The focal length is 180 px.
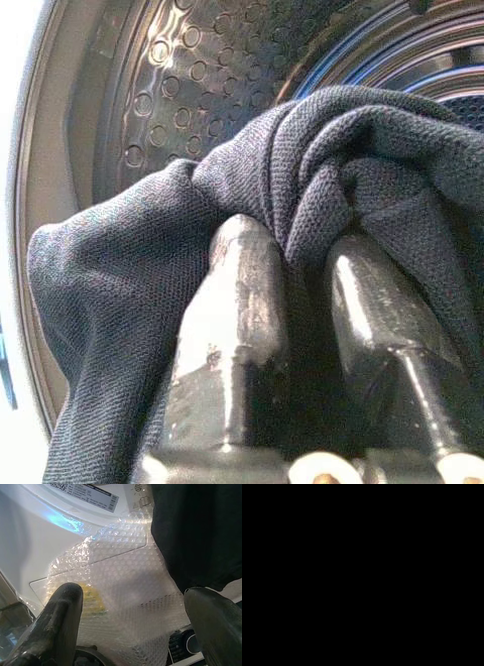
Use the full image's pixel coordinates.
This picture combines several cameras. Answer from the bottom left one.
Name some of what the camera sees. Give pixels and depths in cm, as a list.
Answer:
- white label [84, 488]: 21.9 cm

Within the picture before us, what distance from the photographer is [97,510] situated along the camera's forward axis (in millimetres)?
228

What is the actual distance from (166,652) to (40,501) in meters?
0.349

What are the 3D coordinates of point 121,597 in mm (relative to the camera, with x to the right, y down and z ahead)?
(0, 34, 266)

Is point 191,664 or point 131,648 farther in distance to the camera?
point 191,664

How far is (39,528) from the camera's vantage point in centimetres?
20.9

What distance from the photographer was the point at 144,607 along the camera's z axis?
0.289m

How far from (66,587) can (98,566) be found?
14.9cm

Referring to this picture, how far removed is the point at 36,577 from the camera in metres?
0.235

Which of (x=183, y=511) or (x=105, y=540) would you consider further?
(x=105, y=540)

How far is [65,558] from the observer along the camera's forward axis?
0.227 m

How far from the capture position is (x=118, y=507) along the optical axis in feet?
0.774

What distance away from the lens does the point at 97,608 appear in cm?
26.4

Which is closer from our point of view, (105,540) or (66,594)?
(66,594)

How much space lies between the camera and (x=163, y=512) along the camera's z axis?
195mm

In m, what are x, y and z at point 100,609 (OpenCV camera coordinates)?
(-0.031, 0.052, 0.267)

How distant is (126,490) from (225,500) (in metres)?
0.116

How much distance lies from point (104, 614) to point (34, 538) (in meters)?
0.145
